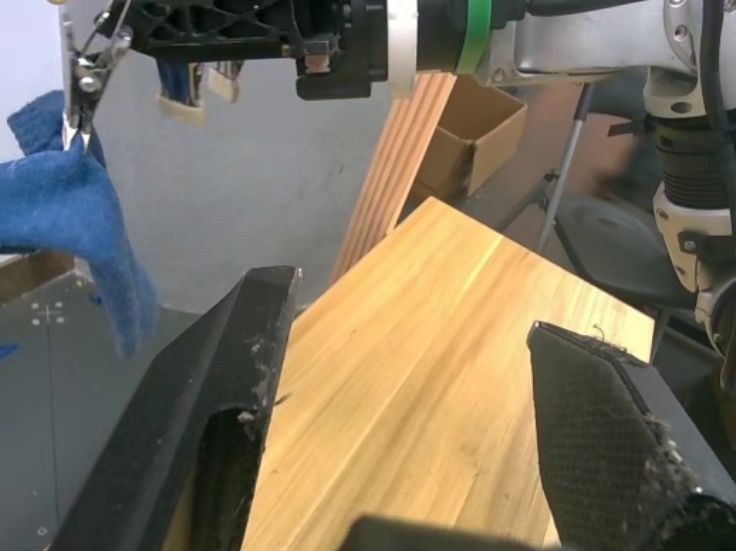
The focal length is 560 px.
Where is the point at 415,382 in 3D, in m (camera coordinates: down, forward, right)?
(0.091, 0.471, 0.040)

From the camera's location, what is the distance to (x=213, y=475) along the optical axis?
0.064 meters

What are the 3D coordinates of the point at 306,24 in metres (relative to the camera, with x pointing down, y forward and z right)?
(-0.081, 0.183, -0.020)

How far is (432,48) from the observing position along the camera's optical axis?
0.196 m

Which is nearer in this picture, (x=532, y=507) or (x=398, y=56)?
(x=398, y=56)

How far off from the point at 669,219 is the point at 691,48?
7.8 centimetres

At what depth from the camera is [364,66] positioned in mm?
196

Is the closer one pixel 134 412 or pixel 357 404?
pixel 134 412

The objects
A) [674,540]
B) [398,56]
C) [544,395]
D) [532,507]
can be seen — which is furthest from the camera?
[532,507]

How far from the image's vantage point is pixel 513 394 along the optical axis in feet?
1.565

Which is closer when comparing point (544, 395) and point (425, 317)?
point (544, 395)

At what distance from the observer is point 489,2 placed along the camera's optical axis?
7.20 inches

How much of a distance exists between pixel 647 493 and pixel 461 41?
16.7 cm

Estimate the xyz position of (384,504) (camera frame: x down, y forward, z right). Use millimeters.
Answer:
(158, 382, 11)

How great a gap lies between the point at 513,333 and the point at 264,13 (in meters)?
0.420

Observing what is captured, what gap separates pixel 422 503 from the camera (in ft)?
1.270

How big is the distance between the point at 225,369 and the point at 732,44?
0.197m

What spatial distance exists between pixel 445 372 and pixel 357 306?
0.108m

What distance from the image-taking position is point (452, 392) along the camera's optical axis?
46.9 cm

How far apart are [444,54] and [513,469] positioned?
0.327 meters

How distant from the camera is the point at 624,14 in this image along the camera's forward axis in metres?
0.183

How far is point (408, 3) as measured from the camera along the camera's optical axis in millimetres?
184

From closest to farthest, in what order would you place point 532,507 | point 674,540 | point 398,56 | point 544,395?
point 674,540, point 544,395, point 398,56, point 532,507
